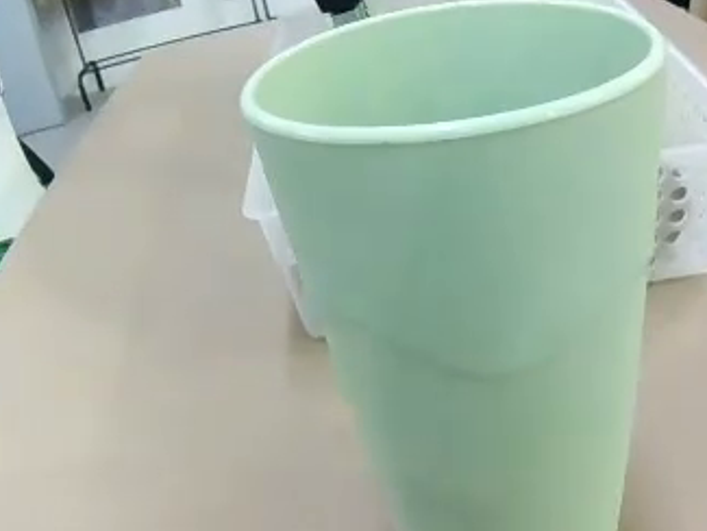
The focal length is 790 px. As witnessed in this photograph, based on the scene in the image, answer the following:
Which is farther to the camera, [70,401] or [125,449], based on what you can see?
[70,401]

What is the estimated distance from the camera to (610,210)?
0.133 meters

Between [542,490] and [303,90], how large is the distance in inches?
4.17

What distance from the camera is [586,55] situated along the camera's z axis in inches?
6.74

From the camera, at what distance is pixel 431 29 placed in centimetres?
18.9

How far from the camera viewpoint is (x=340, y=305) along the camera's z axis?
152 millimetres

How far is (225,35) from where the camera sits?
0.916 metres

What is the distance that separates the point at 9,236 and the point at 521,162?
830 millimetres

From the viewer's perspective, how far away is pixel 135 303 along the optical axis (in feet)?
1.356

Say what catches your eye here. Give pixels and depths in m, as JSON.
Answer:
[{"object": "green cup", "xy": [479, 318], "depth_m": 0.139}]

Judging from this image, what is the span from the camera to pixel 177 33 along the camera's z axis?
155.54 inches

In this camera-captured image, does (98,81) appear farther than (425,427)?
Yes

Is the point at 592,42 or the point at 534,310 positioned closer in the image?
the point at 534,310

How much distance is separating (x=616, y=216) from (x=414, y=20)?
0.080 meters

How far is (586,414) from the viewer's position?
160mm

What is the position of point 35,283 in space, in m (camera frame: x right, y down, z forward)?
(-0.196, 0.009, 0.462)

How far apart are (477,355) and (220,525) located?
16.1 centimetres

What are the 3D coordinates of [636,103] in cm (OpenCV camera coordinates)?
(4.7, -2.8, 12.6)
